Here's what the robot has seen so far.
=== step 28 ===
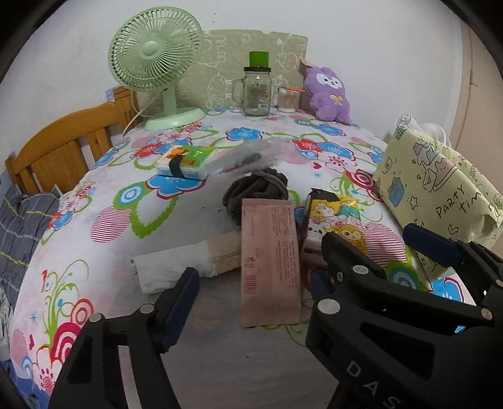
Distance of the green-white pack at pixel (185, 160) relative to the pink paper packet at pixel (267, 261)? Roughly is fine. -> 7 inches
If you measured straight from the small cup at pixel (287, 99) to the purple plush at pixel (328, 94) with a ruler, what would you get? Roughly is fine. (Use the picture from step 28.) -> 5 inches
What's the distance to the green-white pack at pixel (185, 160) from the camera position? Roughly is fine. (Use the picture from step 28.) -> 9 inches
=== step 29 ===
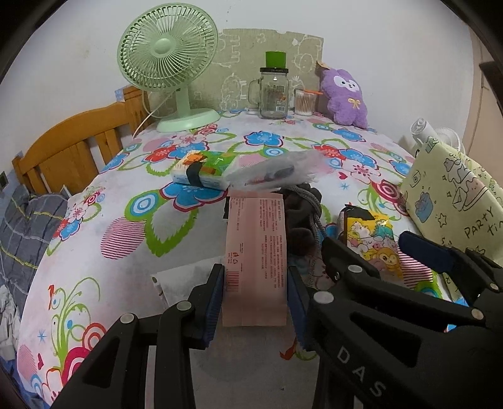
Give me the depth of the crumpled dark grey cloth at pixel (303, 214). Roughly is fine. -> 6 inches
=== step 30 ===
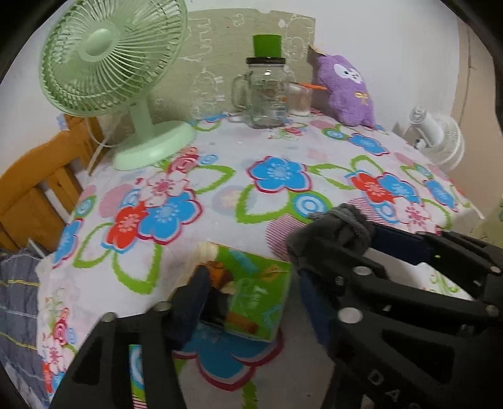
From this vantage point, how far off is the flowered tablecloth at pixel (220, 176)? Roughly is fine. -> 9 inches
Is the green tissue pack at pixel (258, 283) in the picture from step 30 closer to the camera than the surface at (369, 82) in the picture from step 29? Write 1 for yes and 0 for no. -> 1
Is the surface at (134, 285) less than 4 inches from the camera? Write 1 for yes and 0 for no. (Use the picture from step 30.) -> 0
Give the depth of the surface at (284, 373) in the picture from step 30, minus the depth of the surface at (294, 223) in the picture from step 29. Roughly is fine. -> -2 inches
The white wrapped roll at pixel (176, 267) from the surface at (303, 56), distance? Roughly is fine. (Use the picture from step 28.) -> 27 inches
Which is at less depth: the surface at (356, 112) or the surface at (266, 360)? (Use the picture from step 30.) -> the surface at (266, 360)
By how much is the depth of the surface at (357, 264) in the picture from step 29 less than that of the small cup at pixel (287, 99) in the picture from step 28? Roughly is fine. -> 16 inches
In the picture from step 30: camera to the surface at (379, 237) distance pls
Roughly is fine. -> 4 inches
